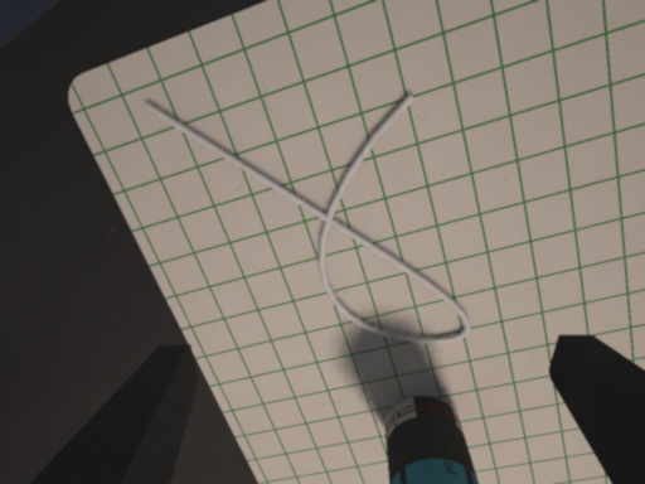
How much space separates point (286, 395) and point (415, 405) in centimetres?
9.2

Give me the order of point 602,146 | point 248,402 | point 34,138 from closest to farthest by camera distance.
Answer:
point 602,146 → point 34,138 → point 248,402

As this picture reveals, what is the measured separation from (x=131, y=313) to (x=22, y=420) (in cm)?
15.0

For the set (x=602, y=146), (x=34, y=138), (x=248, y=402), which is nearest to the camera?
(x=602, y=146)

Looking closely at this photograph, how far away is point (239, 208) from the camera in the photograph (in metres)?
0.26

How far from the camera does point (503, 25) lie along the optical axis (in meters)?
0.21

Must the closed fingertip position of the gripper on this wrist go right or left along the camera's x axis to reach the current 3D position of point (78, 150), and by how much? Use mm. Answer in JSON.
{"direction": "left", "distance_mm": 156}

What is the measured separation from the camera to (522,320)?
0.885 ft

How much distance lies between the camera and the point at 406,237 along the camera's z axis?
0.26 meters

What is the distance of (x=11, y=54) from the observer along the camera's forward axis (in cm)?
23.4

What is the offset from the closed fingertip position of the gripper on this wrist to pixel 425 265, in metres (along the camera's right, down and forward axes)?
(0.054, -0.008, 0.180)

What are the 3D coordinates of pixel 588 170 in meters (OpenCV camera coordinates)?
(0.148, -0.040, 0.233)

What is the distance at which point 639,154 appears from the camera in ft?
0.75

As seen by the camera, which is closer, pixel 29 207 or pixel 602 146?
pixel 602 146

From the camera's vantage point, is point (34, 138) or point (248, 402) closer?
point (34, 138)

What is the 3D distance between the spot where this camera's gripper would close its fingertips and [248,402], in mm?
258

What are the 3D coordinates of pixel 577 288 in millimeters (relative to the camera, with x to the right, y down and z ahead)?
(157, 28, 259)

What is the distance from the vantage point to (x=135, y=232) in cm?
26.8

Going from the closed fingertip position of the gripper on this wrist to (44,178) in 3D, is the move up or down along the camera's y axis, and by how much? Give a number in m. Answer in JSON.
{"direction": "up", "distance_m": 0.062}

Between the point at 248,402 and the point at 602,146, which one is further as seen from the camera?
the point at 248,402

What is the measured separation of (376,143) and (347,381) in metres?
0.17

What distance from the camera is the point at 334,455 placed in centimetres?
32.4

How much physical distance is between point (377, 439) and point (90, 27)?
1.064 feet

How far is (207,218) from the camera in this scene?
26.1 centimetres

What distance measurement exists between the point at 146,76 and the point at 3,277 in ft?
0.58

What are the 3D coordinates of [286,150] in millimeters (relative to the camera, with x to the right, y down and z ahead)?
(-21, -53, 242)

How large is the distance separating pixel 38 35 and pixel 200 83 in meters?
0.09
